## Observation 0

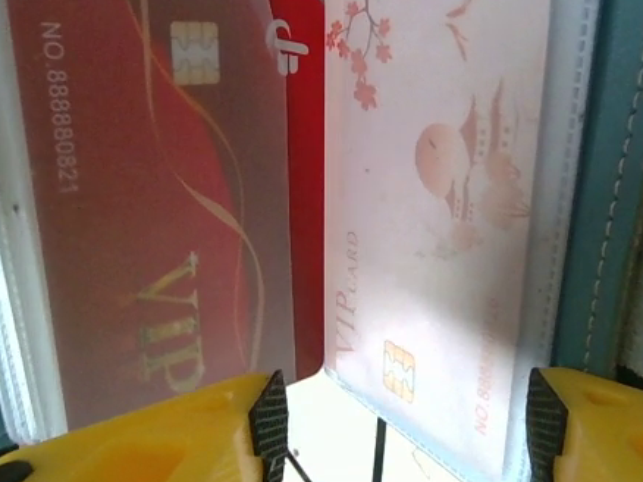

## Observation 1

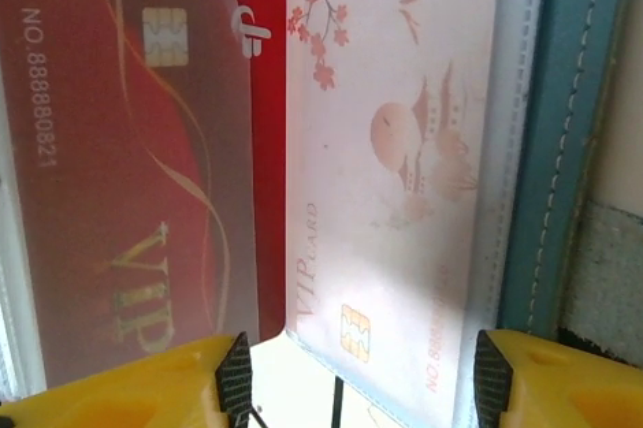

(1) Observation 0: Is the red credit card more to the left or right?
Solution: left
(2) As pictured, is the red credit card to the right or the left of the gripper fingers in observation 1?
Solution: left
